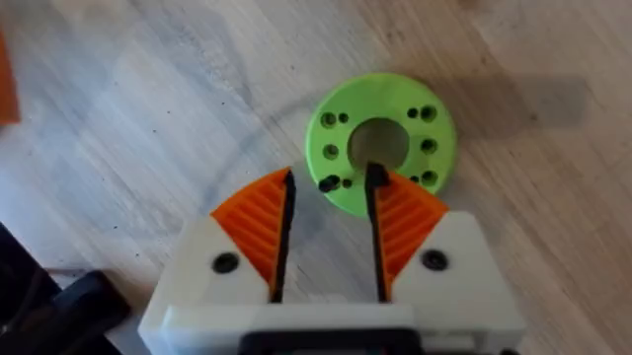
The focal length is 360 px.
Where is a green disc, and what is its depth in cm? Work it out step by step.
Location: (380, 143)
Endpoints: (308, 163), (450, 116)
Size in pixels = √((450 - 308)² + (163 - 116)²) = 150 px
True size ≈ 9.1 cm
Depth = focal length · true size / size in pixels = 360 · 9.1 / 150 = 21.8 cm
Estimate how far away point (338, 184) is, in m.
0.230
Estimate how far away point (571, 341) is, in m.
0.254
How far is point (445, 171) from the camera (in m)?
0.222
